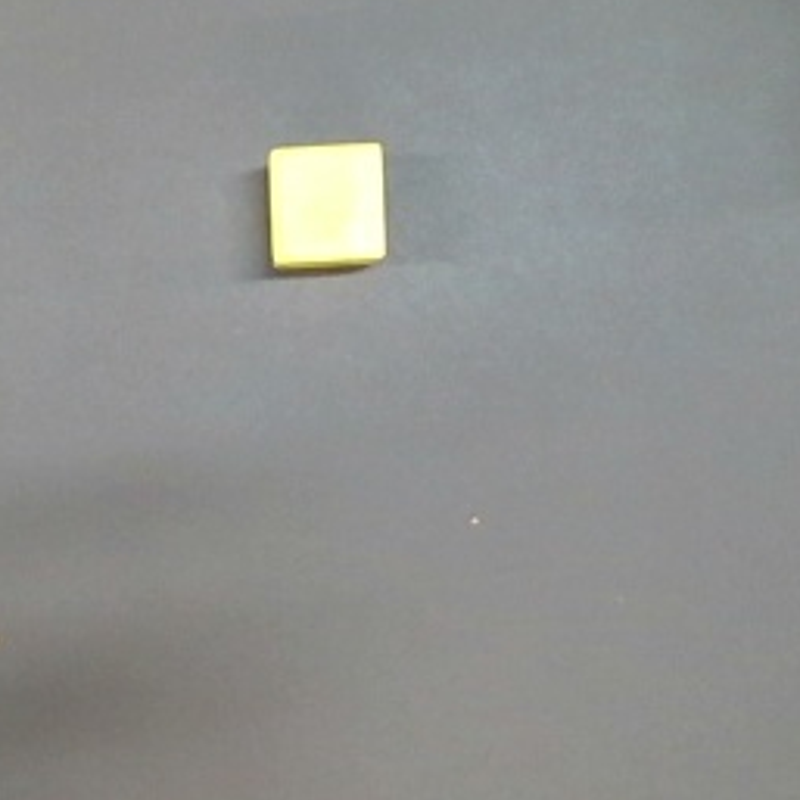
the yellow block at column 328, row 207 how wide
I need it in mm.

48 mm

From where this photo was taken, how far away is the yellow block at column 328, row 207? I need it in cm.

51.5 cm

